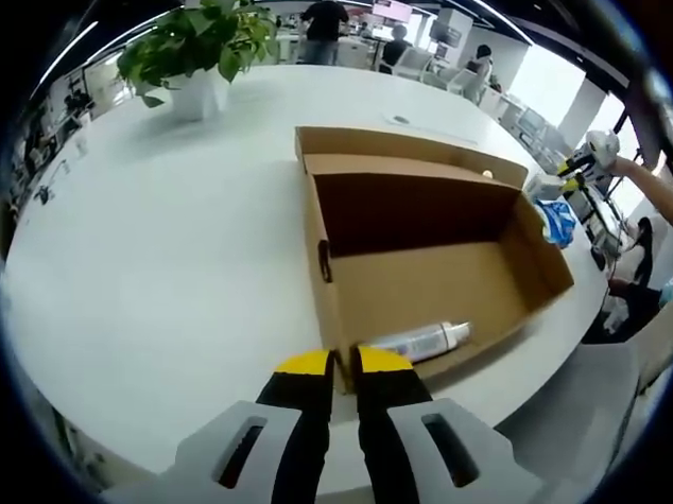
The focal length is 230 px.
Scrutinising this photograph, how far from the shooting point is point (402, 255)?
24.3 centimetres

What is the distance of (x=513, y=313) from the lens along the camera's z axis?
21.8 centimetres

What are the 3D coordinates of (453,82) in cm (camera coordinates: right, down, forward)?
(154.1, -226.9, 203.7)

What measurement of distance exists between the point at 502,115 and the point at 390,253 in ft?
16.836

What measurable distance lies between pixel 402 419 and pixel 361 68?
10.931ft

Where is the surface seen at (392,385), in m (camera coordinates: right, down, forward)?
(0.022, 0.053, 0.075)

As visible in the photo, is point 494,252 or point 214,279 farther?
point 494,252

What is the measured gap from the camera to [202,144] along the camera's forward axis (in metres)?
0.318

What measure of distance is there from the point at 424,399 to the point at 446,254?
0.726ft

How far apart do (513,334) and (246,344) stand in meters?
0.306

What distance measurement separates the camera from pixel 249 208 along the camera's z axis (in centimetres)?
25.4

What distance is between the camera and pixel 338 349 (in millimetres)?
106

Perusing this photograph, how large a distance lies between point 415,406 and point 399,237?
0.680 ft

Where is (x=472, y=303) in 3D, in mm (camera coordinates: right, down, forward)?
(157, 61, 220)

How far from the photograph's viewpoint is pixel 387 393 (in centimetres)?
7.1

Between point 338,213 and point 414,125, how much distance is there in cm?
41.0

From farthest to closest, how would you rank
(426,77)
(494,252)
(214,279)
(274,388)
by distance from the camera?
(426,77), (494,252), (214,279), (274,388)

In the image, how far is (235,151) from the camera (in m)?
0.313

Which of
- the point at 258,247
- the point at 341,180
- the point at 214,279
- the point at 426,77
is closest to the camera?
the point at 341,180

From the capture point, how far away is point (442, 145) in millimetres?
330

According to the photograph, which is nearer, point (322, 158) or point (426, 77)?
point (322, 158)

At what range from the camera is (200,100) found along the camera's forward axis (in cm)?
33.1
